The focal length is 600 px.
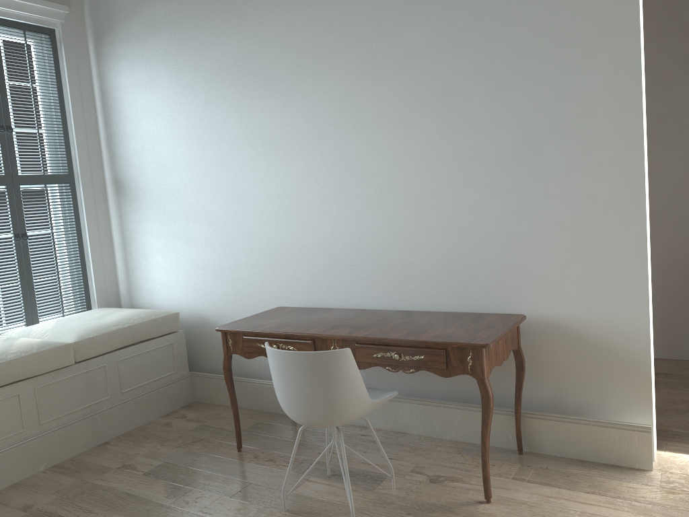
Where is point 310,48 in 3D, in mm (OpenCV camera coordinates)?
(-185, -1144, 3246)

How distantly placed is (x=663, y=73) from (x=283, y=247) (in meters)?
2.65

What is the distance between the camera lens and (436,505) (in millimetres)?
2406

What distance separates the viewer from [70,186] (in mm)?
4063

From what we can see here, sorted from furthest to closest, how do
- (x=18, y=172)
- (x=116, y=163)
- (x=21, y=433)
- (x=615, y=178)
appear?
(x=116, y=163), (x=18, y=172), (x=21, y=433), (x=615, y=178)

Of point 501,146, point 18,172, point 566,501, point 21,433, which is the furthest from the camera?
point 18,172

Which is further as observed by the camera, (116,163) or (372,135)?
(116,163)

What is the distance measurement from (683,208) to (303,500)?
3.01 meters

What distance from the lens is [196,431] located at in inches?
135

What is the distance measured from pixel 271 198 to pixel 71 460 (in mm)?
1790

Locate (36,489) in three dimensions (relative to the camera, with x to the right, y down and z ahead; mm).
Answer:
(-1483, 1110, 2875)

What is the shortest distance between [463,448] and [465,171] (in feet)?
4.42

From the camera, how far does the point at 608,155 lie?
255 centimetres

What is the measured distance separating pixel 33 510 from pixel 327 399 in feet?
4.94

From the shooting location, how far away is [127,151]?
13.5ft

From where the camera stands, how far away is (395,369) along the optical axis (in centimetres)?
253

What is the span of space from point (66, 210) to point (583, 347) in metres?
3.33

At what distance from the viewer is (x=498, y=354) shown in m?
2.47

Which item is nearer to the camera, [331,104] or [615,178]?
[615,178]

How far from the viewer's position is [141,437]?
134 inches

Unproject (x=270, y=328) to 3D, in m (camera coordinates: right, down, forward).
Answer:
(-0.36, 0.34, 2.89)

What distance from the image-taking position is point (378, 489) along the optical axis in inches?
102

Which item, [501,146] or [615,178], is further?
[501,146]
